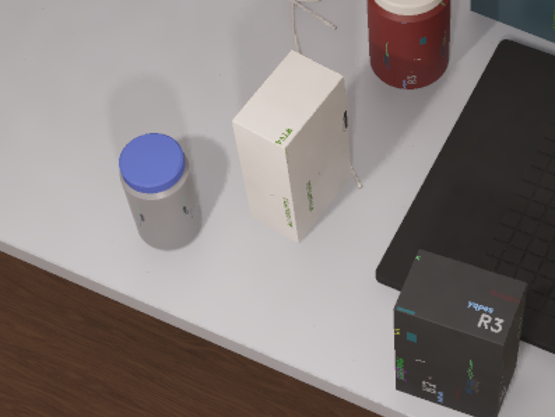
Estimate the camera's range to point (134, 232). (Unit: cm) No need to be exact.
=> 142
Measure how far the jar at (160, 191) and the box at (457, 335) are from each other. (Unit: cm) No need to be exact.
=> 33
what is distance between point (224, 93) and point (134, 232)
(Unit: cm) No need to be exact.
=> 19
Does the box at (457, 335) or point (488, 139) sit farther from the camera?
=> point (488, 139)
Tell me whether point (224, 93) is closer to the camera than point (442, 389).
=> No
